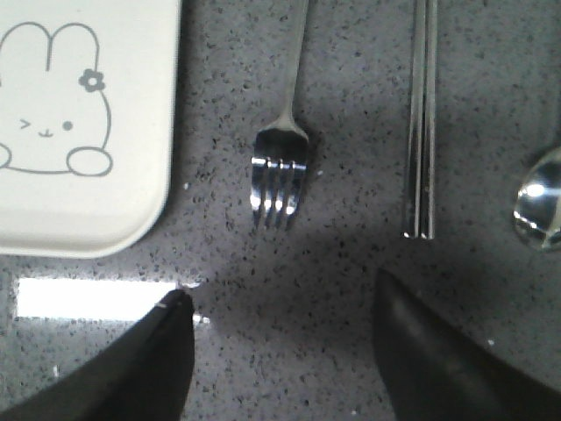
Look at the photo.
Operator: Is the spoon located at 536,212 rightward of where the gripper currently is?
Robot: Yes.
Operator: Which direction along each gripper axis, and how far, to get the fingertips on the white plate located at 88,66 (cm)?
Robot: Go 9.2 centimeters to the left, 5.8 centimeters up and 11.3 centimeters forward.
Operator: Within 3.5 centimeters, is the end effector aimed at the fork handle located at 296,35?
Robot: No.
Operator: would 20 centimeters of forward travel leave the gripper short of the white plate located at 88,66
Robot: No.
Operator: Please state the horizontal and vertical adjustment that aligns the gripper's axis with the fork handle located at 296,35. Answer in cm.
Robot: Aligning the claw with the fork handle located at 296,35 in the tool frame takes 0.5 centimeters to the right and 7.2 centimeters up.
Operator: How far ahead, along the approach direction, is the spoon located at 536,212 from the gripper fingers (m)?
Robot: Roughly 0.087 meters.
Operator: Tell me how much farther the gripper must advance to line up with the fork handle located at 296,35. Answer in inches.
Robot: About 4.8 inches, forward only.
